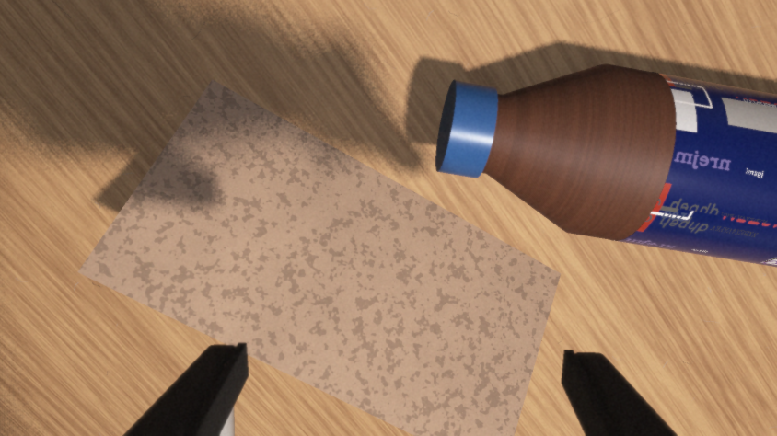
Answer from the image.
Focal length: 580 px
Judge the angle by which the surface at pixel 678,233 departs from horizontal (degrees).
40 degrees.
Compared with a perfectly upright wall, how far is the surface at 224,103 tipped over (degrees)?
51 degrees.
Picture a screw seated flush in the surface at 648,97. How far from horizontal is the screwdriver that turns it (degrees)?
45 degrees.
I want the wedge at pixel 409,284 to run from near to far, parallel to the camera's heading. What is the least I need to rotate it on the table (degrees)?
57 degrees.
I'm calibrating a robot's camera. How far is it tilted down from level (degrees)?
74 degrees.
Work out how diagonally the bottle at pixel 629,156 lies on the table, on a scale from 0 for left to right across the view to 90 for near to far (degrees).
10 degrees.
